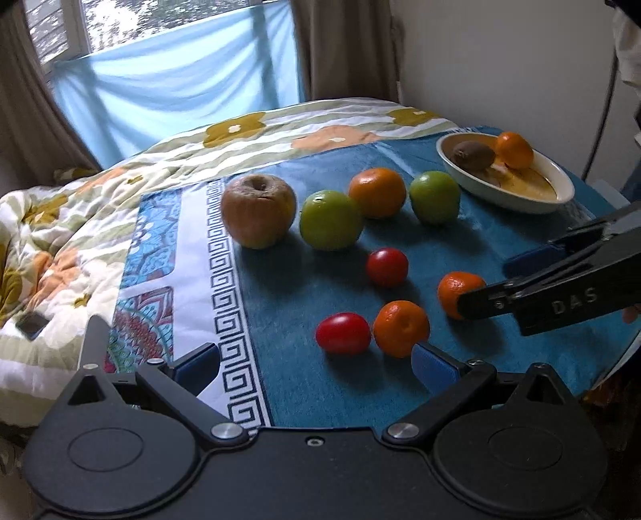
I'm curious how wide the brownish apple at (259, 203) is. Approx. 6.5 cm.
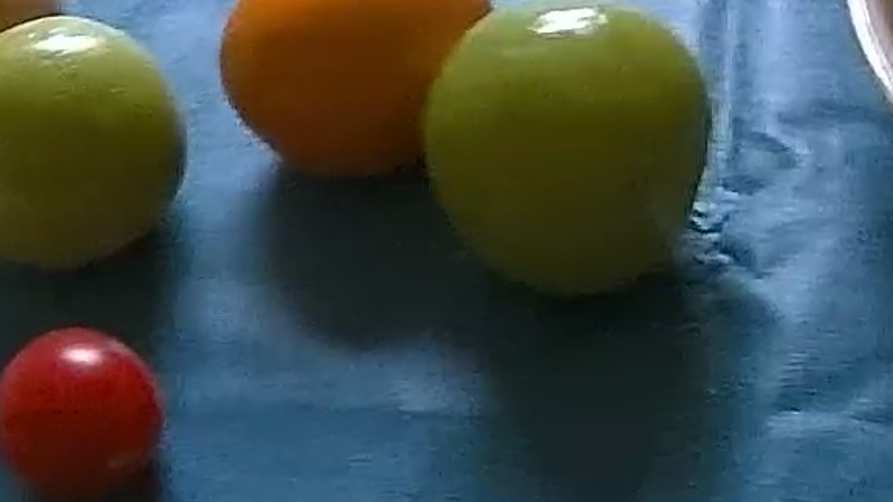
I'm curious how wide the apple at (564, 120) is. Approx. 5.0 cm.
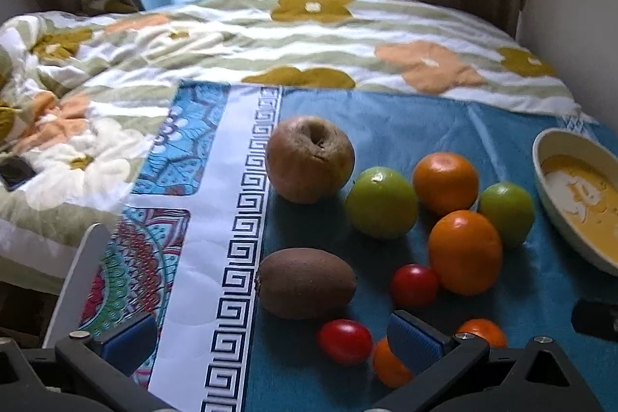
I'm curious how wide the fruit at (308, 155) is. Approx. 6.9 cm.
